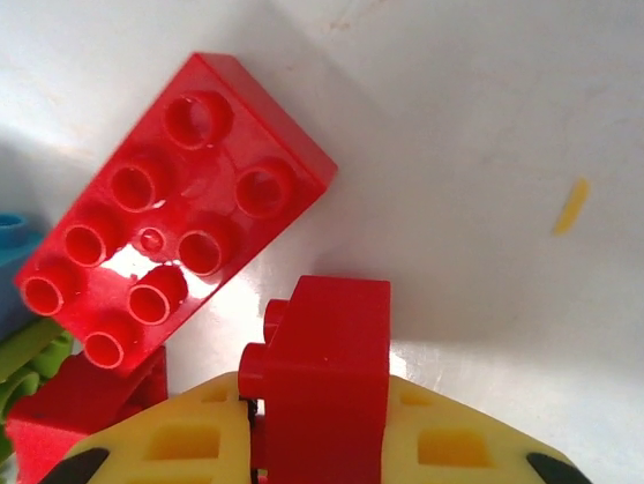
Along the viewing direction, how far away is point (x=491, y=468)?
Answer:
6.0 centimeters
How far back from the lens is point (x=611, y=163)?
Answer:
8.7 centimeters
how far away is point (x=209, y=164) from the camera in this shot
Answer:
7.9 centimeters
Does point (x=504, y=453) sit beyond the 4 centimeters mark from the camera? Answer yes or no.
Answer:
Yes
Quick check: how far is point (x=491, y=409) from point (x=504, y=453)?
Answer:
5.0 centimeters
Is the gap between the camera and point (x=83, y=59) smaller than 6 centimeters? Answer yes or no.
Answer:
No
